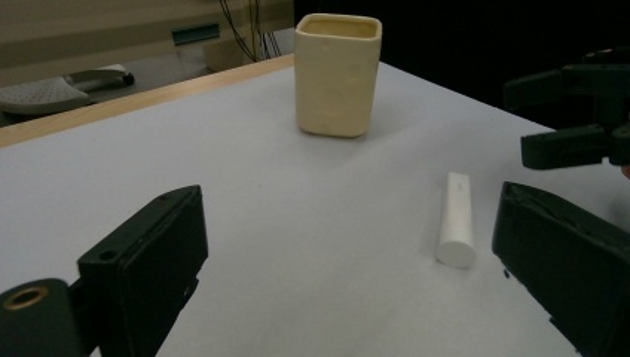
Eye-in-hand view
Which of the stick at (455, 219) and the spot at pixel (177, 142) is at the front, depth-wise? stick at (455, 219)
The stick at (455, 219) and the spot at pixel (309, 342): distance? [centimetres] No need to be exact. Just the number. 14
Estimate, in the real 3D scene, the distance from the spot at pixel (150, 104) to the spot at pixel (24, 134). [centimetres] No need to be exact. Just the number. 15
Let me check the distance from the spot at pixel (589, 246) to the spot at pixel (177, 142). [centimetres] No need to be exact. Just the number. 36
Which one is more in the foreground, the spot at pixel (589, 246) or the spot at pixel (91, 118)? spot at pixel (589, 246)
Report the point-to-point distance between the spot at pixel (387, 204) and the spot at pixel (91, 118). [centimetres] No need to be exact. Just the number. 39
